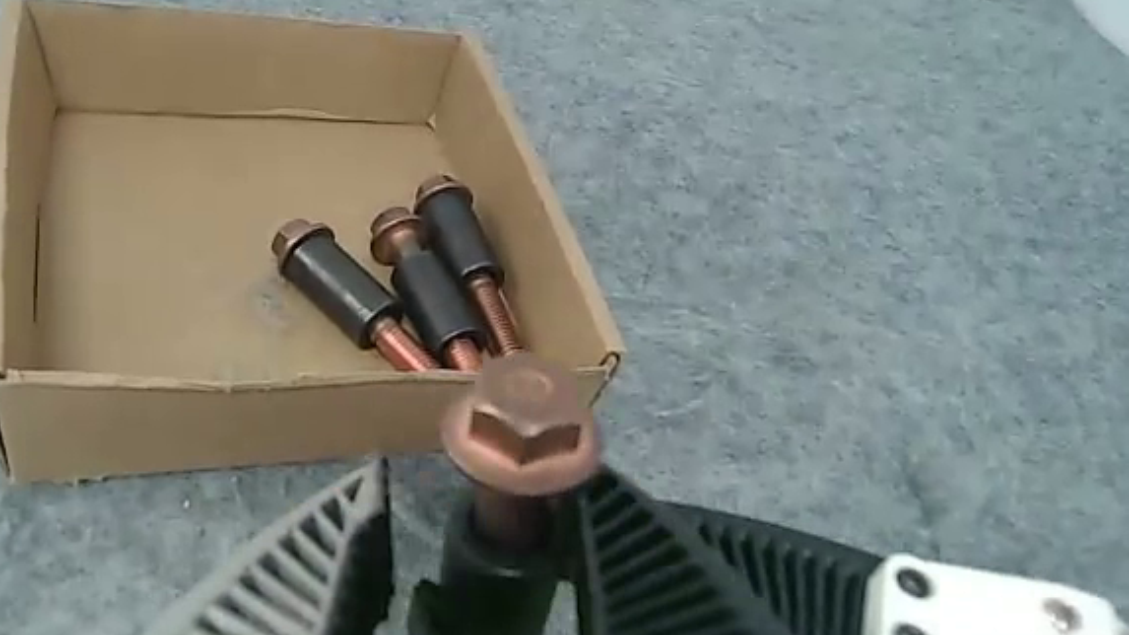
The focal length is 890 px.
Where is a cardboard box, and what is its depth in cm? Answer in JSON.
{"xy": [154, 139], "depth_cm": 30.1}
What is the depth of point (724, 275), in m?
0.323
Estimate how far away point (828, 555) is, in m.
0.128
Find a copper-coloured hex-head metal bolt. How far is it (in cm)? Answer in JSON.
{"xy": [519, 434], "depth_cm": 10.9}
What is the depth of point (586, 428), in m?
0.114
